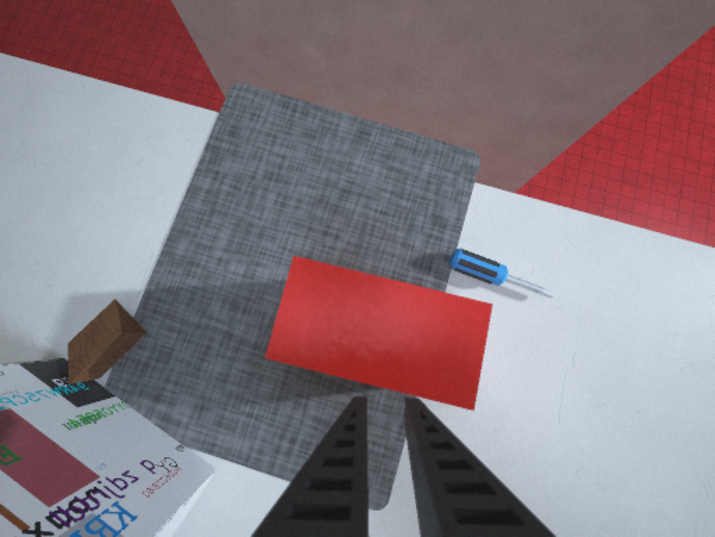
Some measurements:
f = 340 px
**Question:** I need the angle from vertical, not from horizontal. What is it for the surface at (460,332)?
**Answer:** 90 deg

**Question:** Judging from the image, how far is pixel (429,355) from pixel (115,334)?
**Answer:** 0.249 meters

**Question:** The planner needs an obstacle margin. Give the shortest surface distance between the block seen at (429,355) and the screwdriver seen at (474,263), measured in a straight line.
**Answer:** 0.036 meters

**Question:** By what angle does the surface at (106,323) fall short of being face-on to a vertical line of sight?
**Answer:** 38 deg

